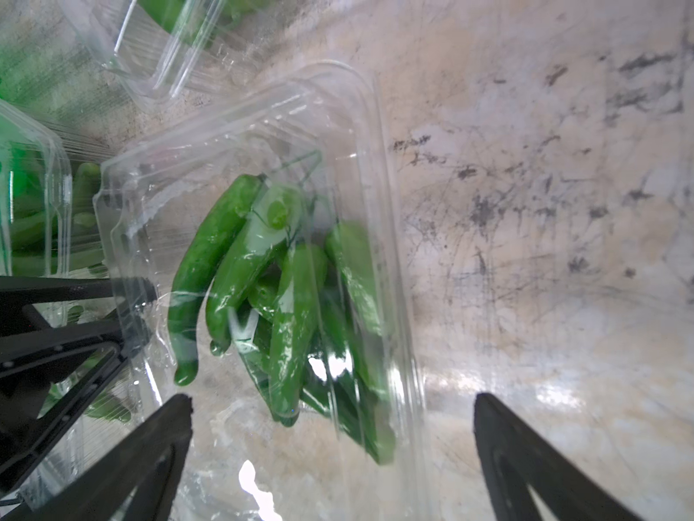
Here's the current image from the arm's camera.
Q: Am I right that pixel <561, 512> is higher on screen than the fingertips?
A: no
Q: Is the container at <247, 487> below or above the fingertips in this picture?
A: below
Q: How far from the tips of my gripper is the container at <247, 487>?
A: 19.0 cm
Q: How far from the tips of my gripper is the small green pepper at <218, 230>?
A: 8.8 cm
